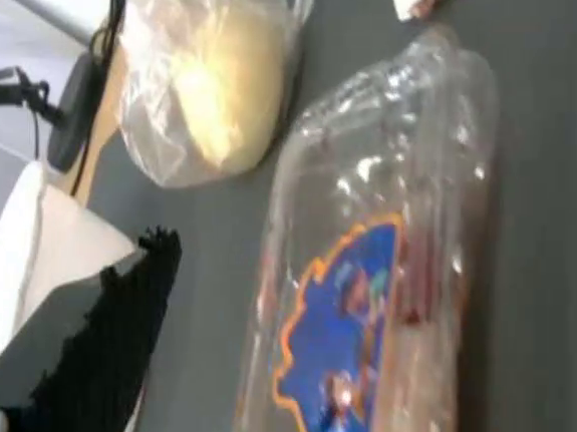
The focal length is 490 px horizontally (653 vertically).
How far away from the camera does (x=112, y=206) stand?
20.56 inches

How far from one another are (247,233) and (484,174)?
0.161 metres

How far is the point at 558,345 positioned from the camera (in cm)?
14.2

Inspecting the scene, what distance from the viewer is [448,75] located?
179 millimetres

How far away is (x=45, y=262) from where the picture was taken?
0.338 metres

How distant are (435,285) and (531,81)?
0.071m

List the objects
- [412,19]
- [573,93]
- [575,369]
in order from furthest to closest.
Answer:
[412,19]
[573,93]
[575,369]

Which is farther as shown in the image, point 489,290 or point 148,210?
point 148,210

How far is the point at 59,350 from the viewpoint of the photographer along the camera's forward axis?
0.083 metres

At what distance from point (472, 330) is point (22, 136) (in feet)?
3.874

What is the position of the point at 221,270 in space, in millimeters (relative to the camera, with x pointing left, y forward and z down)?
(42, 314, 26)

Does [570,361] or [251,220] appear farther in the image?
[251,220]

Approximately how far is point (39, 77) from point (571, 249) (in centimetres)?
102.0

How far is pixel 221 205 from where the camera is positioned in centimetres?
33.5

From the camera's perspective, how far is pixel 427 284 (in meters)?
0.156

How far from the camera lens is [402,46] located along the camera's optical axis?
23.4 centimetres

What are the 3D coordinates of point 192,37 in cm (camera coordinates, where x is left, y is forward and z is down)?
(5.2, 28.0, -7.4)

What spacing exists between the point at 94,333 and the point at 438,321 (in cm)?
10.3

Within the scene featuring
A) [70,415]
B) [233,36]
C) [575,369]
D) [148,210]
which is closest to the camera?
[70,415]

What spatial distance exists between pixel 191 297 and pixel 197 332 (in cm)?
2.4

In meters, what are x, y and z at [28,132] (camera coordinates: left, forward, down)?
(0.559, 1.130, -0.134)

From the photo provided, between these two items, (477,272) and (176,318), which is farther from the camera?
(176,318)

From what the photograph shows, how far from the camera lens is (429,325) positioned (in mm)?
152
